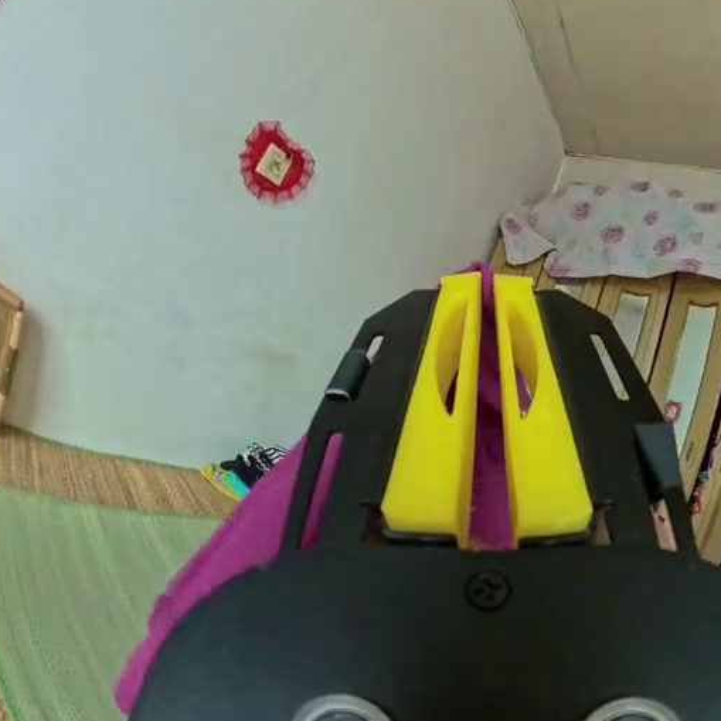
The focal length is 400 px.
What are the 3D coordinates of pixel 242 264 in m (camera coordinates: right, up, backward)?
(-0.460, 0.345, -1.503)

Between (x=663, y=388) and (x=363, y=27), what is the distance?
8.054 feet

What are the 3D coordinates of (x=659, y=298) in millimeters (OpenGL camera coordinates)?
(1758, 326, -1889)

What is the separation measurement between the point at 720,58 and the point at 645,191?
112.0cm

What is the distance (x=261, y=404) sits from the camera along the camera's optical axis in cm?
174.7

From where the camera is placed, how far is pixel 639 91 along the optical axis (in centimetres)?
195.5

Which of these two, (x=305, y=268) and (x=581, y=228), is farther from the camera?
(x=581, y=228)

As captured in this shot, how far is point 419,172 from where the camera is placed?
6.340ft

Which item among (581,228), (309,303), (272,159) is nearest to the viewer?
(272,159)

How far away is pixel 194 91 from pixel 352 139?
0.732m

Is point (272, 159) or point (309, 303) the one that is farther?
point (309, 303)

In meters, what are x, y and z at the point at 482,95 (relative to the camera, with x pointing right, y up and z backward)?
(0.673, 1.647, -2.042)

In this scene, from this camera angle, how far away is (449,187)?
83.06 inches

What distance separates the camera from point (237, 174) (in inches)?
53.75

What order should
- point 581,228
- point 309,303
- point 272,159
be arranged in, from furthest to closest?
point 581,228, point 309,303, point 272,159

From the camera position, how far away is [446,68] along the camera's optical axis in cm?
179.5

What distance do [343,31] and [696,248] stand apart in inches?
88.34

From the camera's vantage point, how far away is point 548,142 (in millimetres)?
2733

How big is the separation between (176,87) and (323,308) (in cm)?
107.3

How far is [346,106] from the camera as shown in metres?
1.535

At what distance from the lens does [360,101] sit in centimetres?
156.1

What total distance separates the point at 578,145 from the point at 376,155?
7.833 feet

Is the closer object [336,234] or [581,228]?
[336,234]
